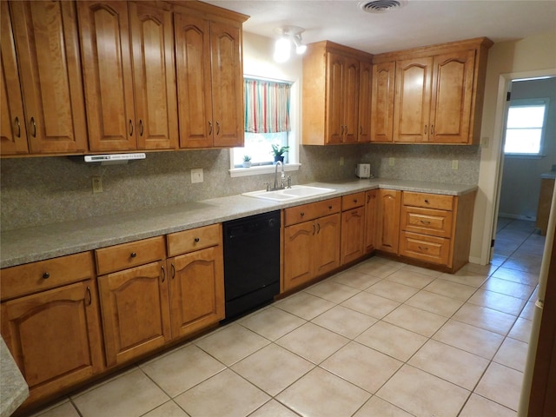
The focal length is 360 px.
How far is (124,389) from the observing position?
2.12 meters

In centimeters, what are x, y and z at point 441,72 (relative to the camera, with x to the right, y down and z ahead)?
(170, -141, 378)

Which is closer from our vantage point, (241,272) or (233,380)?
(233,380)

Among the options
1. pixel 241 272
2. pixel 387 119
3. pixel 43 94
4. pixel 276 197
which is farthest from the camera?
pixel 387 119

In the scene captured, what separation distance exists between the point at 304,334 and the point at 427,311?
43.8 inches

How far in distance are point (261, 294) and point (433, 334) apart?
134 cm

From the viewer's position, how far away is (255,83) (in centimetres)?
348

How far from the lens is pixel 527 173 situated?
5961 millimetres

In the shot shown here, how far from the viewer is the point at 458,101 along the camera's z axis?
3.72 meters

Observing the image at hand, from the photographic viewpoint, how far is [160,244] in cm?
224

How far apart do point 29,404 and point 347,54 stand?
392 centimetres

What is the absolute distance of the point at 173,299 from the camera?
2.39 m

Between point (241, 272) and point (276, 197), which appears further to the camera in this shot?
point (276, 197)

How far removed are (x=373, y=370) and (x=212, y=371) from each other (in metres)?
1.01

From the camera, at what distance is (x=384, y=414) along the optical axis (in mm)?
1910

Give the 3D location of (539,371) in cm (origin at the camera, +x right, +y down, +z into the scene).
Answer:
(80, 50, 111)

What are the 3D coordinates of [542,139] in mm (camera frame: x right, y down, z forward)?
(4206, -1098, 5773)

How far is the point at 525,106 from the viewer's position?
5879 millimetres

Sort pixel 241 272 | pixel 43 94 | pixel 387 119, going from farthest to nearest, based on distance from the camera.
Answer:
pixel 387 119 → pixel 241 272 → pixel 43 94

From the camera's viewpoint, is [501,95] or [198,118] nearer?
[198,118]

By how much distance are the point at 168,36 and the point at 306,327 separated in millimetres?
2286

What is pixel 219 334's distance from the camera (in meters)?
2.69

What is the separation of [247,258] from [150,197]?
87 centimetres
